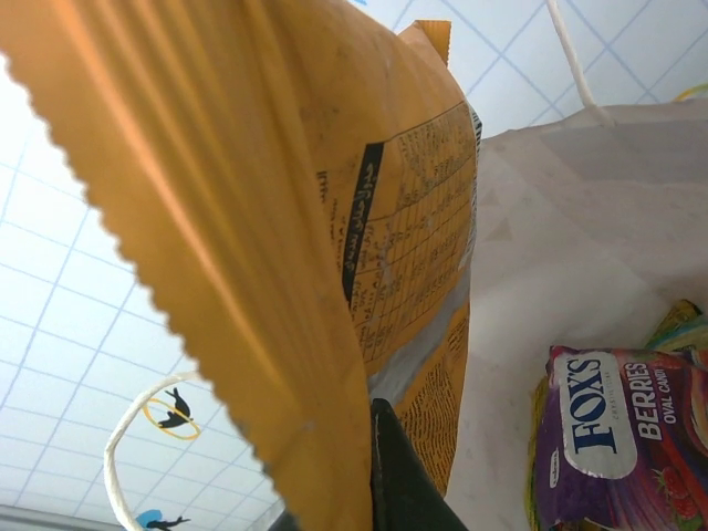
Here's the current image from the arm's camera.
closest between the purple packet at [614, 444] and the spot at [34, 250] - The purple packet at [614, 444].
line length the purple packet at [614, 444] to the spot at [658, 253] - 11.3cm.
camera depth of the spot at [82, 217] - 45.3cm.
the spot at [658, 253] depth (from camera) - 25.1cm.
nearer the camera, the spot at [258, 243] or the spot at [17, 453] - The spot at [258, 243].
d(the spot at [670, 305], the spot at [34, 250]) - 59.3cm.
